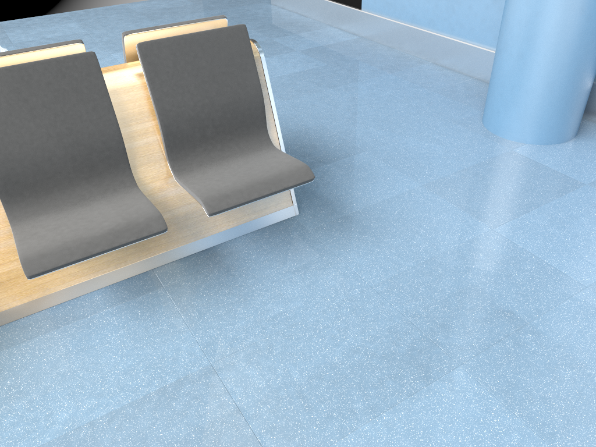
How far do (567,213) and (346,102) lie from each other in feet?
5.91

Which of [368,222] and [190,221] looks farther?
[368,222]

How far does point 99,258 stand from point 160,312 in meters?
0.37

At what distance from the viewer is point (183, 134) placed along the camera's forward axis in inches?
87.1

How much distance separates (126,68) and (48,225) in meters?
0.72

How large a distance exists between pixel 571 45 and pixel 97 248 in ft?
8.71

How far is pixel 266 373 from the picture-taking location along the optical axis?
182 cm

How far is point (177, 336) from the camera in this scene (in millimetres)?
1970

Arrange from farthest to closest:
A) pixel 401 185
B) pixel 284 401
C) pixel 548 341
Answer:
pixel 401 185, pixel 548 341, pixel 284 401

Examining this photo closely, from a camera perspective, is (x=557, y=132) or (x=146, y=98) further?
(x=557, y=132)

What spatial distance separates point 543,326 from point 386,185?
1.15 m

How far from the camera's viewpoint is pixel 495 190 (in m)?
2.77

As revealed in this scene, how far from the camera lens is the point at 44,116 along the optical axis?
193cm

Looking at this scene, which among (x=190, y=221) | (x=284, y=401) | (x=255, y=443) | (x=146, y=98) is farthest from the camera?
(x=190, y=221)

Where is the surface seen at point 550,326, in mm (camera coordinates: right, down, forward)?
(962, 392, 1968)

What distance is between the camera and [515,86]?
10.1 feet

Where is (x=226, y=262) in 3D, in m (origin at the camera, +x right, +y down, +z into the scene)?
(-0.32, 0.18, 2.33)

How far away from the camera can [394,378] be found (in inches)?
70.5

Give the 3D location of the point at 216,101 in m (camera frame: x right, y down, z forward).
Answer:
(-0.36, -0.53, 2.24)

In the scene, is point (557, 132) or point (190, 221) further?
point (557, 132)

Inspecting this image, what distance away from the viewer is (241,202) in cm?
203

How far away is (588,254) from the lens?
231 centimetres

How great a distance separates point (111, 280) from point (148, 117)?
717mm
